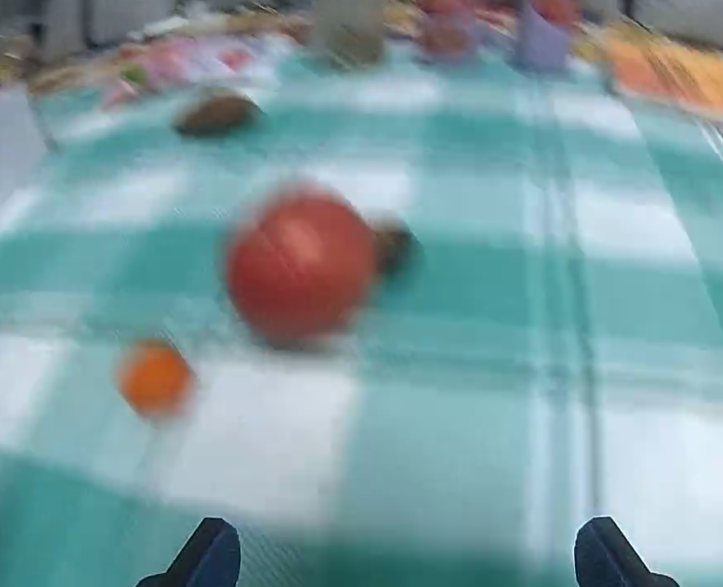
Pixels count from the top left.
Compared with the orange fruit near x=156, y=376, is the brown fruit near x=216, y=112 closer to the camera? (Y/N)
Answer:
N.
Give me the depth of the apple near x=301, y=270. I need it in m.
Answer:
0.194 m.
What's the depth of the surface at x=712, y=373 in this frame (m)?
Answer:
0.196 m.
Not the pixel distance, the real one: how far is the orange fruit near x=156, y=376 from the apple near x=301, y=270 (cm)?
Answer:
7.7 cm.
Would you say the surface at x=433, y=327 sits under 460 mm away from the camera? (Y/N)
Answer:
Y.
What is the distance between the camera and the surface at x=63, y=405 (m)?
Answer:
0.221 m.
